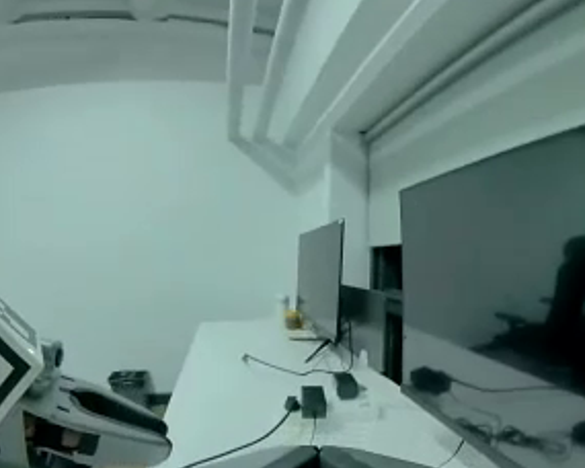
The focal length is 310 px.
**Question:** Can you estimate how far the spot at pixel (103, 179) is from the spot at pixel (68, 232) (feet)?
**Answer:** 1.6 ft

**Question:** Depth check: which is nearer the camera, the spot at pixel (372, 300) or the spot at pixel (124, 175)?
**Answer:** the spot at pixel (372, 300)

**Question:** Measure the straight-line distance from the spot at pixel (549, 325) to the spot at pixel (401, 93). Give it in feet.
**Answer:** 4.1 ft

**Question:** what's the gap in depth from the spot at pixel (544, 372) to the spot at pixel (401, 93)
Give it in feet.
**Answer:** 3.4 ft

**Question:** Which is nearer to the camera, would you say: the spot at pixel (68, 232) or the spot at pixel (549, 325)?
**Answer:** the spot at pixel (549, 325)

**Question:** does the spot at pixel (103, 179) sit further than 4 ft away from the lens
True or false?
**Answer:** true

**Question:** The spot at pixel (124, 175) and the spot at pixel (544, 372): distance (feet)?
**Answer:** 8.5 ft

